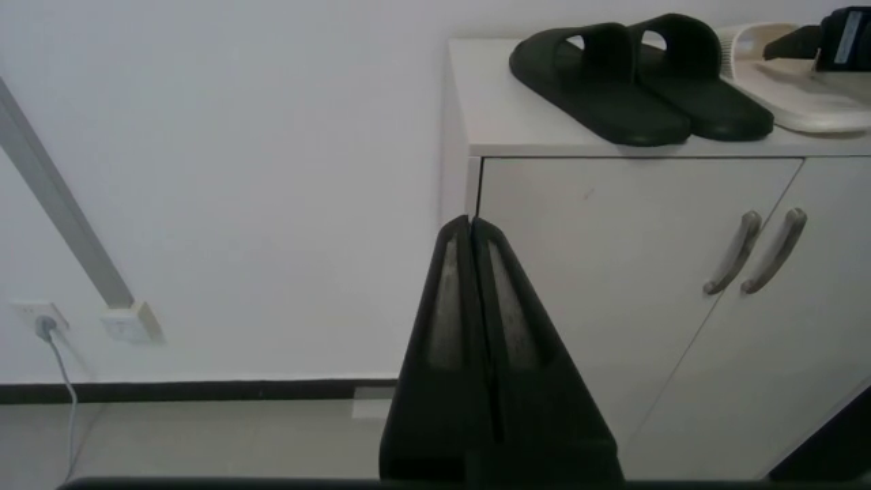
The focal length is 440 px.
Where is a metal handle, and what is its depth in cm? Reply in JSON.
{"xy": [796, 218], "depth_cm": 35.1}
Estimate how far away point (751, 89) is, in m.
0.36
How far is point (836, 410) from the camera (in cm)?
56.5
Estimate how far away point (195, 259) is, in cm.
70.2
